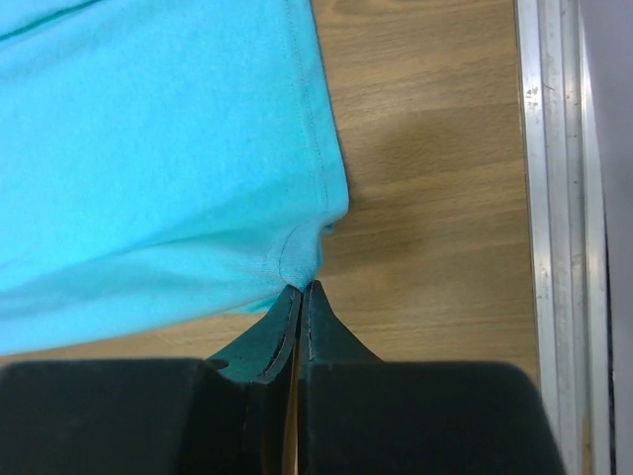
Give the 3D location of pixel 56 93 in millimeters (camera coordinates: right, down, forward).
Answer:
(-155, -87, 229)

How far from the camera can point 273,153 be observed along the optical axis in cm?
21.4

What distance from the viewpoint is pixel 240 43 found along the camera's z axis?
0.666 feet

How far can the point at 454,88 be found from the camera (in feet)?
0.620

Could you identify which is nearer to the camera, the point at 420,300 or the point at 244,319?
the point at 420,300

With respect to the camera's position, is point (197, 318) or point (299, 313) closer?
point (299, 313)

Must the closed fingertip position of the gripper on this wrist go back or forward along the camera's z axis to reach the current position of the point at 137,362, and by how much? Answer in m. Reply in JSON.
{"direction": "back", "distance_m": 0.115}

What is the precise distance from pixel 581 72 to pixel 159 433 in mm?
223

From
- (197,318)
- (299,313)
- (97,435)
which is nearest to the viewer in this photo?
(97,435)

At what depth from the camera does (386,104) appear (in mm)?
197

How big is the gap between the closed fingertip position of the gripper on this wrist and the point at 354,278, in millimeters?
78

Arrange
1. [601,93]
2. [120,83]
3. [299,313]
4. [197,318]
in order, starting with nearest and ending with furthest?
[299,313] < [601,93] < [120,83] < [197,318]

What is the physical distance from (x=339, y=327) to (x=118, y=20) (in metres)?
0.211

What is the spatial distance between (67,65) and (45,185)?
76mm

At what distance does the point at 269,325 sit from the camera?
99 mm

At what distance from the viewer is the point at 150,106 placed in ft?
0.724

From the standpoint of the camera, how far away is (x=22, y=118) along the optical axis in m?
0.238

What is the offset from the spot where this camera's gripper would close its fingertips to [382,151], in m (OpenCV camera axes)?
(0.038, -0.065, 0.054)

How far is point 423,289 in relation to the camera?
0.708 ft

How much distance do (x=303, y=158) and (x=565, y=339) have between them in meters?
0.171

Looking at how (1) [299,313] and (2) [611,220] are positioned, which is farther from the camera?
(2) [611,220]

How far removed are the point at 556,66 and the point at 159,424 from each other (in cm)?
21.5

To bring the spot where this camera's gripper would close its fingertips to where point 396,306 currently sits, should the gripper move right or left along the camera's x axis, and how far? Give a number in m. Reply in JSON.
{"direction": "right", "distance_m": 0.049}

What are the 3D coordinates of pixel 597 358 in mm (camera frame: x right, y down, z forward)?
(151, 64, 209)

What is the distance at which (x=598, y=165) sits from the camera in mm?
187

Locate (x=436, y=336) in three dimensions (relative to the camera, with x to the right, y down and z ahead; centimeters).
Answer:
(6.7, 5.5, 22.1)

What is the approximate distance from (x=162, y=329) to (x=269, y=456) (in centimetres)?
21.9
